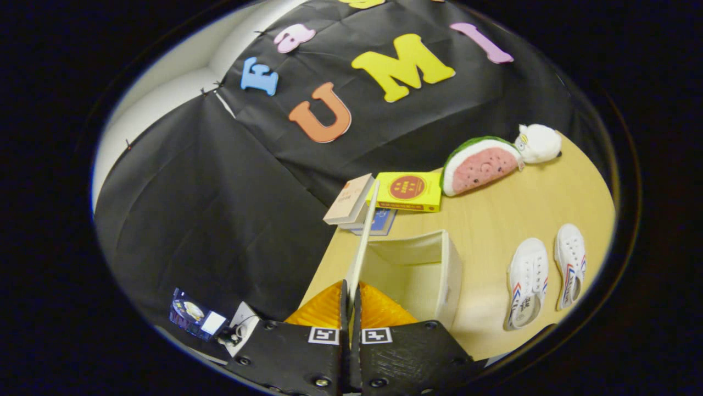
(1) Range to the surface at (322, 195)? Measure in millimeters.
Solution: Approx. 1150 millimeters
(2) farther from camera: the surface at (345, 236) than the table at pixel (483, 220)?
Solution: Yes
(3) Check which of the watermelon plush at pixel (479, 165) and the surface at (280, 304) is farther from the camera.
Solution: The surface at (280, 304)
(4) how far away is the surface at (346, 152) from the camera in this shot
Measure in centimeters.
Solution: Approx. 90.7 centimeters
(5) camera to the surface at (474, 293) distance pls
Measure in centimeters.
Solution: Approx. 26.3 centimeters
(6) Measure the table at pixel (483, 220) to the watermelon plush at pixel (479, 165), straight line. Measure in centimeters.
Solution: Approx. 18.6 centimeters
